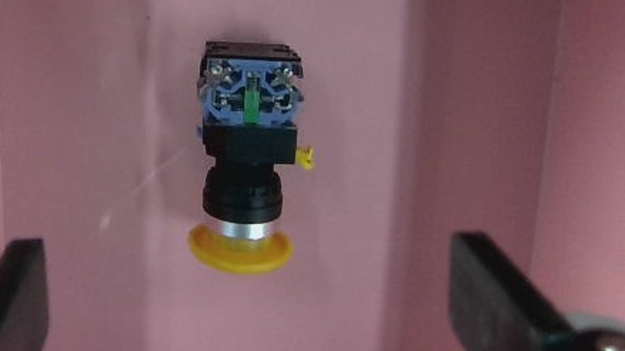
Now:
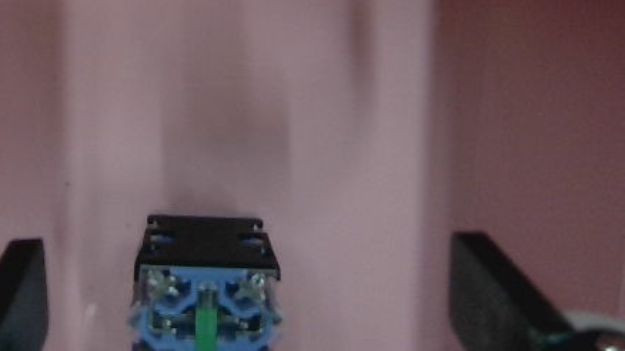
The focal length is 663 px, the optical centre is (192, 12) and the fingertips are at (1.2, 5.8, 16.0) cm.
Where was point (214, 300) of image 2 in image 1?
[257, 84]
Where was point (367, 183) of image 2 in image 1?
[365, 21]
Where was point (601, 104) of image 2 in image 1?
out of view
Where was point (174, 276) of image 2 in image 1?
[230, 66]
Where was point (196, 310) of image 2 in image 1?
[245, 91]
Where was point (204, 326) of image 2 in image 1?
[251, 102]
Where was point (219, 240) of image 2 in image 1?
[259, 50]
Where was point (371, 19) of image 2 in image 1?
out of view
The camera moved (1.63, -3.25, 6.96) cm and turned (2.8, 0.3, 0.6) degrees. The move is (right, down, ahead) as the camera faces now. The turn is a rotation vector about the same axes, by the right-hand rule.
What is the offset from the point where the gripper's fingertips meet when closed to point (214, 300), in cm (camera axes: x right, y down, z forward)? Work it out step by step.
Match in image 1: (257, 84)
Lens distortion: small
Corrected for the turn = (257, 84) rotated by (-2.8, -0.3, -0.6) degrees = (255, 116)
Shift in y = 116 - 300 = -184 px
Pixels from centre = 116 - 12 = 104 px
Depth = (focal length * move down - pixels from centre * move ahead) / shift = (663 * (-3.25) - 104 * 6.96) / (-184) = (-2154.75 - 723.84) / (-184) = -2878.59 / (-184) = 15.6 cm
Right of the camera = (x - centre x) * depth / focal length = (214 - 192) * 15.6 / 663 = 0.5 cm
Down from the camera = (y - centre y) * depth / focal length = (300 - 12) * 15.6 / 663 = 6.8 cm
From the fingertips = (right, down, depth) - fingertips = (0.5, 6.8, 15.6) - (1.2, 5.8, 16.0) = (-0.7, 1.0, -0.4) cm
Between the fingers? yes
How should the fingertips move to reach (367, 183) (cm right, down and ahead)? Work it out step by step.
Match in image 1: (365, 21)
Lens distortion: small
Corrected for the turn = (365, 21) rotated by (-2.8, -0.3, -0.6) degrees = (362, 52)
Shift in y = 52 - 183 = -131 px
Pixels from centre = 52 - 12 = 40 px
Depth = (focal length * move down - pixels from centre * move ahead) / shift = (663 * (-3.25) - 40 * 6.96) / (-131) = (-2154.75 - 278.4) / (-131) = -2433.15 / (-131) = 18.6 cm
Right of the camera = (x - centre x) * depth / focal length = (367 - 192) * 18.6 / 663 = 4.9 cm
Down from the camera = (y - centre y) * depth / focal length = (183 - 12) * 18.6 / 663 = 4.8 cm
From the fingertips = (right, down, depth) - fingertips = (4.9, 4.8, 18.6) - (1.2, 5.8, 16.0) = (3.7, -1.0, 2.6) cm
Between the fingers? no
